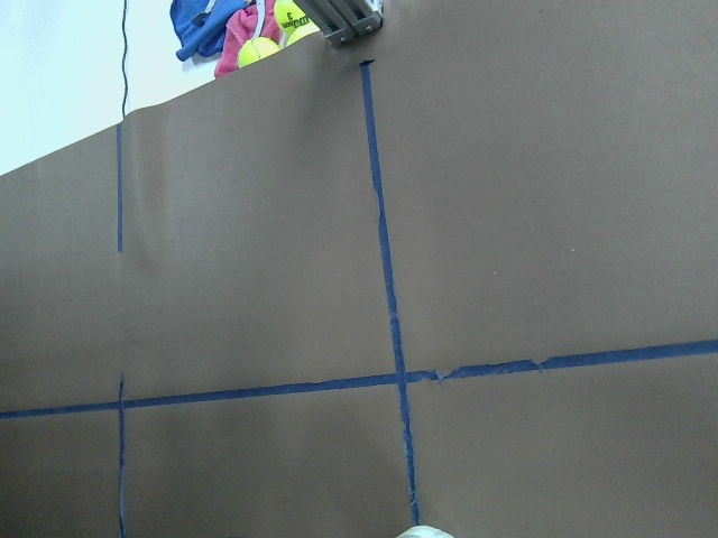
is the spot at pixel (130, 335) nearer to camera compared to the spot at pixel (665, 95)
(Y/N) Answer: N.
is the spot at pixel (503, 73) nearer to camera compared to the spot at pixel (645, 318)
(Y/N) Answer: N.
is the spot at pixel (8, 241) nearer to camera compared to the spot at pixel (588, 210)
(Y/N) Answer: N.
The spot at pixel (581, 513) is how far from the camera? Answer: Measured from the camera, the spot at pixel (581, 513) is 15.6 inches away.
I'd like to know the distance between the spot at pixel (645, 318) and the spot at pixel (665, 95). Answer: distance from the spot at pixel (645, 318) to the spot at pixel (665, 95) is roughly 7.0 inches
